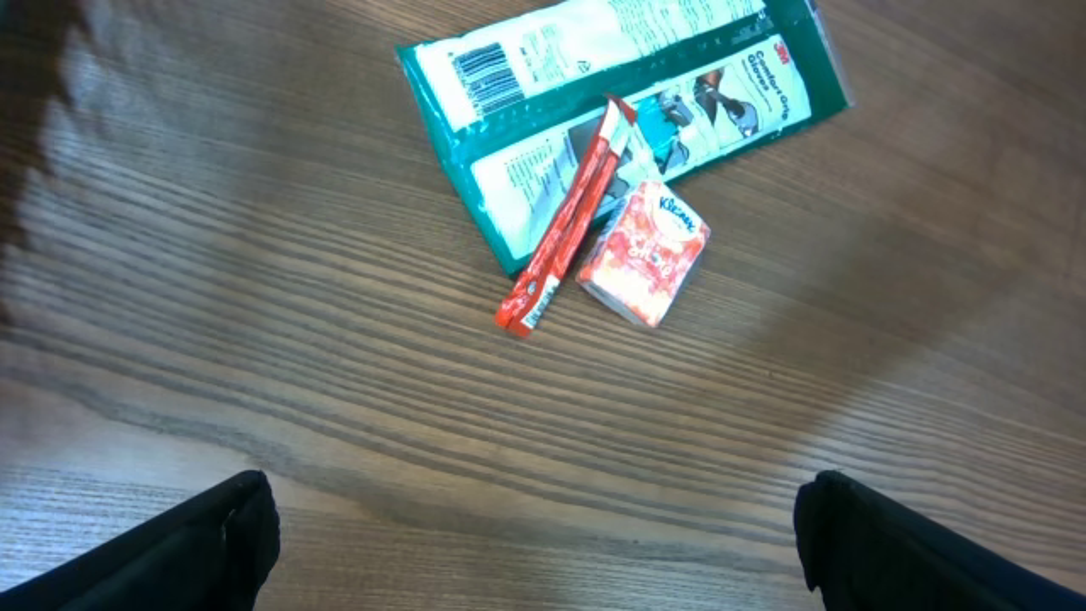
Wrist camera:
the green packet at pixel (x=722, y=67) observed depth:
35.9 centimetres
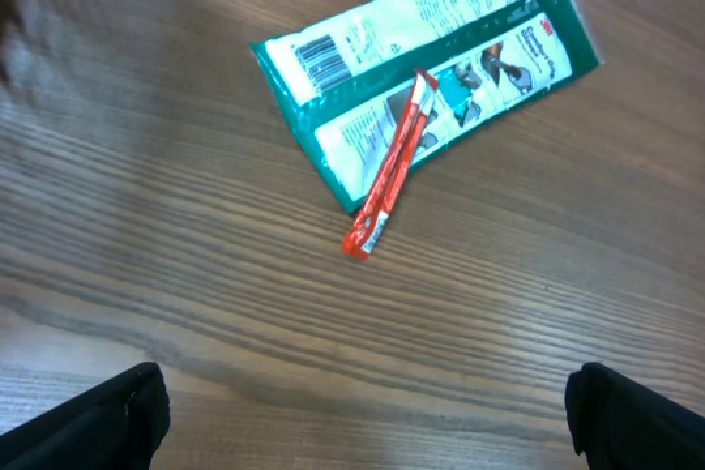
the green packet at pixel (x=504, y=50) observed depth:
35.8 centimetres
